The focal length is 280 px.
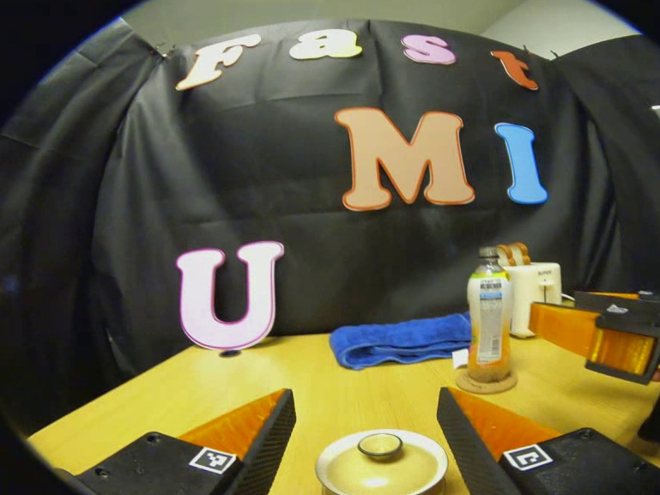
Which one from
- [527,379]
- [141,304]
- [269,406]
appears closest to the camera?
[269,406]

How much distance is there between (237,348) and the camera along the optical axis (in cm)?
57.7

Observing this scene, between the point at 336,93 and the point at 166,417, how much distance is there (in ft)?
2.921

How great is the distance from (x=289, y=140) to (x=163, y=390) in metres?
0.689

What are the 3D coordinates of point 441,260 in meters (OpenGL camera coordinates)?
(0.281, -0.033, -0.653)

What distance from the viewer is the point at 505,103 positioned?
2.096ft

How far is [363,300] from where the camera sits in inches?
26.25

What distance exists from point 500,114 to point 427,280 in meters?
0.644

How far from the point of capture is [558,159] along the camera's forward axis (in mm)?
608

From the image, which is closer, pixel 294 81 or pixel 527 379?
pixel 527 379

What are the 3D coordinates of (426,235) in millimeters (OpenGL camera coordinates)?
(239, 37, -651)

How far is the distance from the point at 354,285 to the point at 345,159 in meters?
0.360

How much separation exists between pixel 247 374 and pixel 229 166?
0.581 meters

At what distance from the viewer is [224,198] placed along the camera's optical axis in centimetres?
69.1

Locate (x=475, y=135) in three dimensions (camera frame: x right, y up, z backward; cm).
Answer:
(40.6, 38.4, -66.1)

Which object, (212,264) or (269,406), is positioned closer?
(269,406)

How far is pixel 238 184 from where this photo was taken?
68.9 cm

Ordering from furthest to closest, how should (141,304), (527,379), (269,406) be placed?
(141,304), (527,379), (269,406)

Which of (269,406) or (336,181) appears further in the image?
(336,181)

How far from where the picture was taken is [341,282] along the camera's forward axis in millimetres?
667

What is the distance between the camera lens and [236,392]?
0.344m

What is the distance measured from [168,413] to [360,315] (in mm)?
511

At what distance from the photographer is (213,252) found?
68.2 centimetres
